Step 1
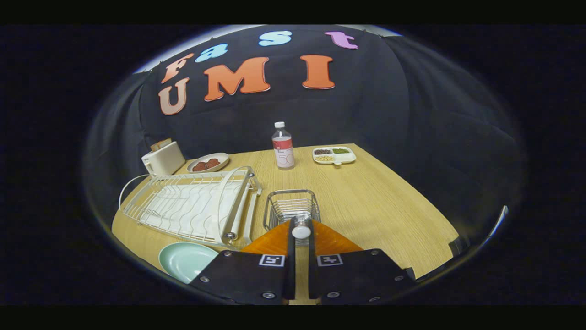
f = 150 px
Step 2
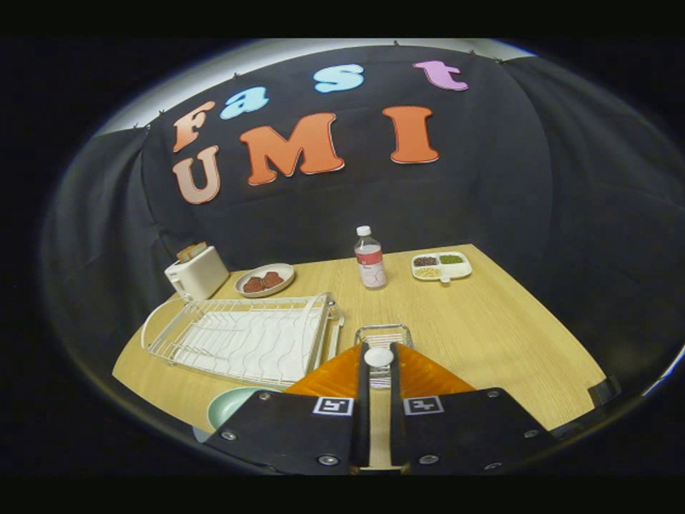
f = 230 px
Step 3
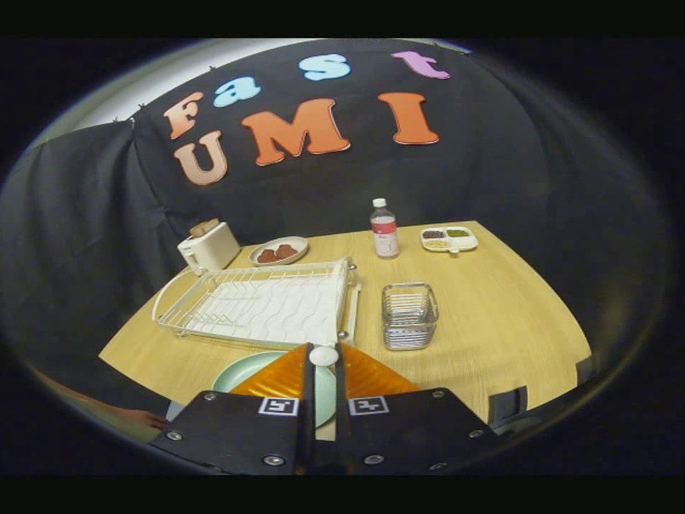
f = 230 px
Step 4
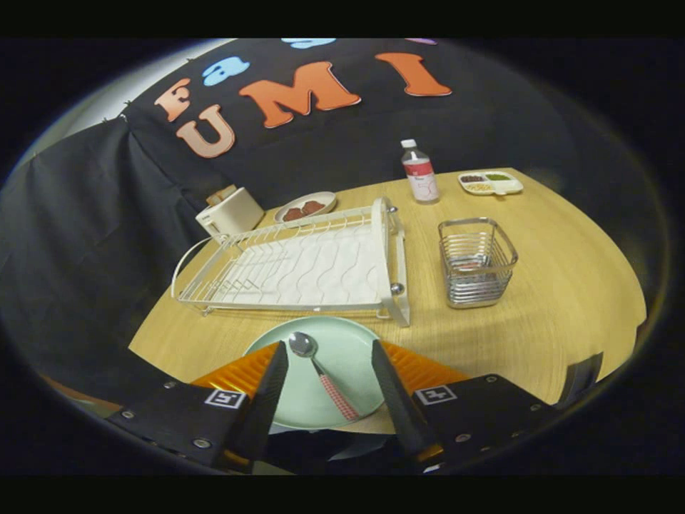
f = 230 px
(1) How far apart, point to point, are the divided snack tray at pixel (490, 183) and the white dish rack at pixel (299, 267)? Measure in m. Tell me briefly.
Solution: ~0.522 metres
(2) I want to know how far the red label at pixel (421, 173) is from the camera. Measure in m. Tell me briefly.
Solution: 0.449 metres.
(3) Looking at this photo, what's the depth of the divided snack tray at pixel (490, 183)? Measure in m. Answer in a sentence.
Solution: It's roughly 0.474 metres from the lens.
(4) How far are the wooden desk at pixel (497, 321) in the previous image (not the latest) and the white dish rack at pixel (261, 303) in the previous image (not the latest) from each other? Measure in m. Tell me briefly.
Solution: Just about 0.518 metres.
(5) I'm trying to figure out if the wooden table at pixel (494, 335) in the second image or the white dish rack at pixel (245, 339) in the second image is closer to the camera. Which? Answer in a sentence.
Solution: I'd say the wooden table.
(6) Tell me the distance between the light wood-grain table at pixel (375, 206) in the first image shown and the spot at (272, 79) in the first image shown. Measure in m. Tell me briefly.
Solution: Roughly 0.683 metres.
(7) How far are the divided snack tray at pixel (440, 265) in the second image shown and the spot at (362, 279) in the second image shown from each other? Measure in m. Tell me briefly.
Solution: approx 0.220 metres
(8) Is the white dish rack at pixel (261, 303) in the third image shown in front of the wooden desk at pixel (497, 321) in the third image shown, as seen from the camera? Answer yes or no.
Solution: No.
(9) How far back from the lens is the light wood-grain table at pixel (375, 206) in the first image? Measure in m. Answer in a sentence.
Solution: It's 0.327 metres away.
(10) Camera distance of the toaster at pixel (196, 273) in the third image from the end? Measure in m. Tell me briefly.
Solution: 0.645 metres.
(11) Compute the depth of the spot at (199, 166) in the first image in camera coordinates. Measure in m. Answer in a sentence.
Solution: It's 0.559 metres away.
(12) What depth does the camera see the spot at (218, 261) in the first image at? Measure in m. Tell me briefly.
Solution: Looks like 0.065 metres.
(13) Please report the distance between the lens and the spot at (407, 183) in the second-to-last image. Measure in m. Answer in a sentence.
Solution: Its depth is about 0.737 metres.
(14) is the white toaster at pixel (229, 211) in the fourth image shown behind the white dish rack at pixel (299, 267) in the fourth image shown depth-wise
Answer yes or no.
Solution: Yes.
